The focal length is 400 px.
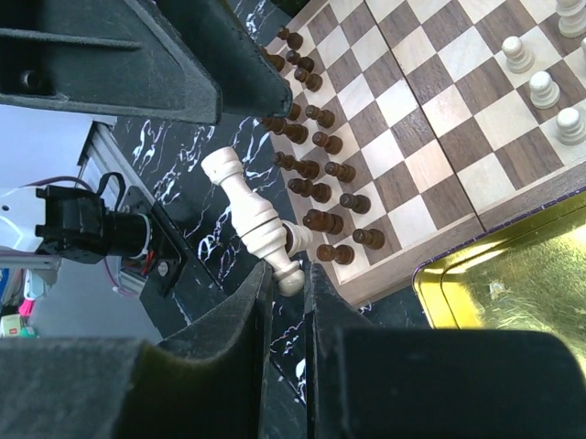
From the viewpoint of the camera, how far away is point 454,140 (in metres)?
0.275

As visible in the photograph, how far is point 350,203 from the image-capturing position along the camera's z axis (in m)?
0.300

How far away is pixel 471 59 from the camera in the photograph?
275 millimetres

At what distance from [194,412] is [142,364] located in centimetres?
2.0

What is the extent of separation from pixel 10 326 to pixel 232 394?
1.029 m

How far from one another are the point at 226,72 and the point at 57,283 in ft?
2.588

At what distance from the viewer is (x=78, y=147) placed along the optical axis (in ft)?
2.562

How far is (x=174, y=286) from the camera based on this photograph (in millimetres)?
530

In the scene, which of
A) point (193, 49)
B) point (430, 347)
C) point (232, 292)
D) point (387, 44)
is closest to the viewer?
point (430, 347)

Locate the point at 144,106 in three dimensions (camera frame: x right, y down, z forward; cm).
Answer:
(-5.1, -3.9, 14.0)

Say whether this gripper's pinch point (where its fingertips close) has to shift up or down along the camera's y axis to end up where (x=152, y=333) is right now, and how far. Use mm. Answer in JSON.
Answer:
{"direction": "down", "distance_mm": 137}

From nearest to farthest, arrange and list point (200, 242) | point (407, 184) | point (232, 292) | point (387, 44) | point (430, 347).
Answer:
point (430, 347) → point (407, 184) → point (387, 44) → point (232, 292) → point (200, 242)

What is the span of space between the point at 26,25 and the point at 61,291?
762 millimetres

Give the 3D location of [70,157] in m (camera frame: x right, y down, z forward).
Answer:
(-0.429, -0.119, 0.781)

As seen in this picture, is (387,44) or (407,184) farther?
(387,44)

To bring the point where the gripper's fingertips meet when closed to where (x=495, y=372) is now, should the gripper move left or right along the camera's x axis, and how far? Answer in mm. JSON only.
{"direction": "right", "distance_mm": 18}

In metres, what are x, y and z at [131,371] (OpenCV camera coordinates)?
(-0.014, 0.013, 0.035)

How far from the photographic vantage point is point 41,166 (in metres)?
0.760

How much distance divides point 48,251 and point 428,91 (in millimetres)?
446

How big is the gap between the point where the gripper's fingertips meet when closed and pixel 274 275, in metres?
0.012

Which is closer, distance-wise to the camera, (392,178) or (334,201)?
(392,178)

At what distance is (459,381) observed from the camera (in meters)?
0.031

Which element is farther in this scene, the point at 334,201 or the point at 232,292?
the point at 232,292

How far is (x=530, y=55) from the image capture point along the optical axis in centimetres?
24.4

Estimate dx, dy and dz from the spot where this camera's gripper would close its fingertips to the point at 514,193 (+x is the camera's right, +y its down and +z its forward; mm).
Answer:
(141, -36, 95)

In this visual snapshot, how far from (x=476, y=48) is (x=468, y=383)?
11.82 inches

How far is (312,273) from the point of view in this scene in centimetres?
12.7
